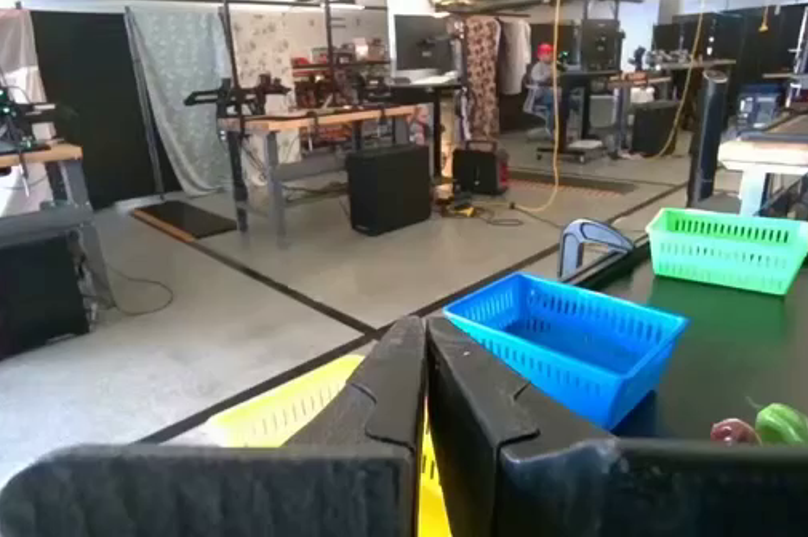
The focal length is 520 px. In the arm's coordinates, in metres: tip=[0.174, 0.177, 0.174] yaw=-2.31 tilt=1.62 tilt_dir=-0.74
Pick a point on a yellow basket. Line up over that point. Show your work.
Yellow basket: at (266, 419)
Spot straight below the gripper: below the picture
Offset right in the picture ≈ -0.092 m
Offset up in the picture ≈ 0.175 m
Picture right, in the arm's axes = (cos(yaw), sin(yaw)) = (cos(-2.31), sin(-2.31)) = (-0.674, -0.739)
Picture up, in the arm's axes = (-sin(yaw), cos(yaw)) = (0.739, -0.674)
Move = offset right × picture right + offset up × picture up = -0.092 × (-0.674, -0.739) + 0.175 × (0.739, -0.674) = (0.191, -0.050) m
New position = tip + move = (0.174, 0.177) + (0.191, -0.050) = (0.365, 0.127) m
Distance to move = √(0.191² + (-0.050)²) = 0.197 m
Lined up before the move (within 0.02 m)? 0.197 ≥ 0.02, so no
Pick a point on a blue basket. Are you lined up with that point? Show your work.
Blue basket: at (586, 342)
Spot straight below the gripper: below the picture
Offset right in the picture ≈ 0.154 m
Offset up in the picture ≈ 0.307 m
Picture right, in the arm's axes = (cos(yaw), sin(yaw)) = (cos(-2.31), sin(-2.31)) = (-0.674, -0.739)
Picture up, in the arm's axes = (-sin(yaw), cos(yaw)) = (0.739, -0.674)
Move = offset right × picture right + offset up × picture up = 0.154 × (-0.674, -0.739) + 0.307 × (0.739, -0.674) = (0.123, -0.321) m
New position = tip + move = (0.174, 0.177) + (0.123, -0.321) = (0.297, -0.144) m
Distance to move = √(0.123² + (-0.321)²) = 0.344 m
Lined up (within 0.02 m)? 0.344 ≥ 0.02, so no
